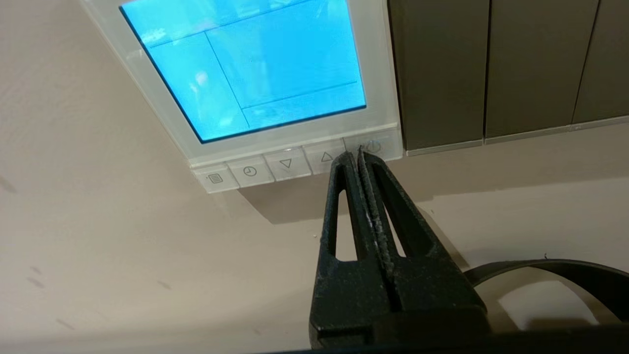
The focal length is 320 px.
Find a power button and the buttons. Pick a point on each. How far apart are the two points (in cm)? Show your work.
Power button: at (378, 145), depth: about 11.7 cm
Buttons: at (268, 167), depth: about 12.7 cm
Difference across the image: about 4.3 cm
Depth difference = 12.7 - 11.7 = 1.0 cm
Distance = sqrt(difference across the image^2 + depth difference^2) = sqrt(4.3^2 + 1.0^2) = 4.4 cm
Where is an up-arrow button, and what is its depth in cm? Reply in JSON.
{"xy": [324, 158], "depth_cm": 12.3}
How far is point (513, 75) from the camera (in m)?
0.101
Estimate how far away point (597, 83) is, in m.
0.101
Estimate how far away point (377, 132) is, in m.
0.114
